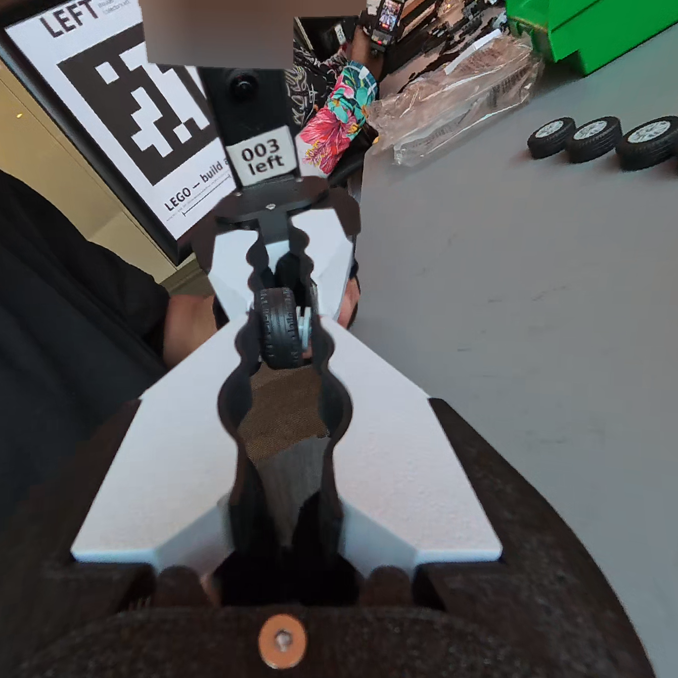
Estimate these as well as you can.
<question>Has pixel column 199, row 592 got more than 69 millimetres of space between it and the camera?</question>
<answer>No.</answer>
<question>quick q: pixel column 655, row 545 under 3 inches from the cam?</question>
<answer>No.</answer>
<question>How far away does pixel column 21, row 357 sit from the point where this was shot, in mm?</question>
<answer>Approx. 248 millimetres.</answer>
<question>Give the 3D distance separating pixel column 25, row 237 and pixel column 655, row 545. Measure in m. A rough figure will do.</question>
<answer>Approx. 0.44 metres.</answer>
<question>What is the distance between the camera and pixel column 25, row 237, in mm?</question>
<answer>Approx. 326 millimetres.</answer>
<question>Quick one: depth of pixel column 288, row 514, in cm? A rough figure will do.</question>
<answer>Approx. 41 centimetres.</answer>
